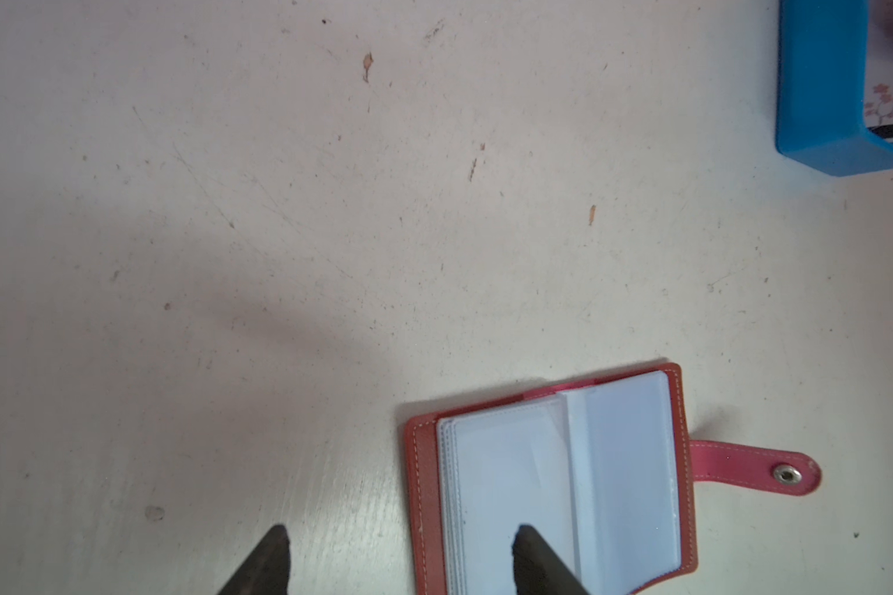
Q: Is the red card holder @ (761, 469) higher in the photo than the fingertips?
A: Yes.
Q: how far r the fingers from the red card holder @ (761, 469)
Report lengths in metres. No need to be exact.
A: Roughly 0.20 metres.
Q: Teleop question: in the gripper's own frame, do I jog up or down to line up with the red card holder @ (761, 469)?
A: Down.
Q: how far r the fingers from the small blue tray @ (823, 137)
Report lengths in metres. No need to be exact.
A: Roughly 0.32 metres.
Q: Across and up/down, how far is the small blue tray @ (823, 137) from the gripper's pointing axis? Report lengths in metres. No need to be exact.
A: Right by 0.25 metres, up by 0.08 metres.
